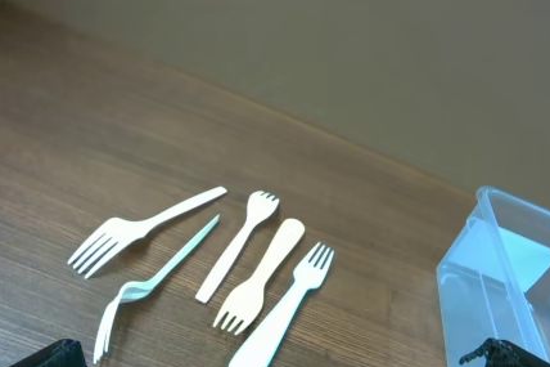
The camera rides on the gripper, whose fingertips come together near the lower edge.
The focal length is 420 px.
**Question:** Give the along-axis distance from the fingertip plane to the white utensil near (x=262, y=205). Measure in centimeters.
**Answer:** approx. 30.1 cm

**Question:** Which is closest to the gripper fingers — the thin white handle near (x=291, y=231) or the white fork near (x=242, y=305)?
**Answer:** the white fork

**Question:** Which way to the white utensil near (x=262, y=205) from the tool tip, left or right?
**Answer:** left

